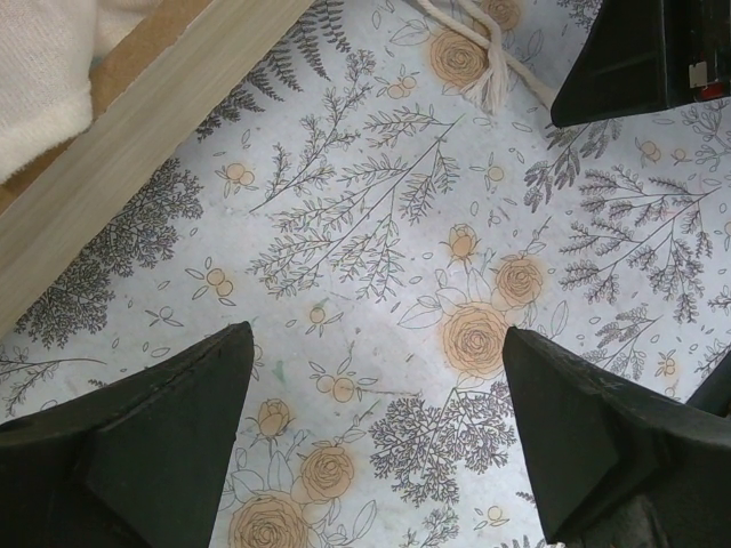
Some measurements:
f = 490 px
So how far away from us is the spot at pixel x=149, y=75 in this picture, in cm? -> 16.1 centimeters
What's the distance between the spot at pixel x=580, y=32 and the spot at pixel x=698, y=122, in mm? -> 93 millimeters
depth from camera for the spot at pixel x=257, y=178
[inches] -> 11.0 inches
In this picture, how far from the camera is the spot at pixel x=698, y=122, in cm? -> 29.8 centimeters
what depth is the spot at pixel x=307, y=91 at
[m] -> 0.291 meters
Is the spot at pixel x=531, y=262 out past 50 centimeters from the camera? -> No
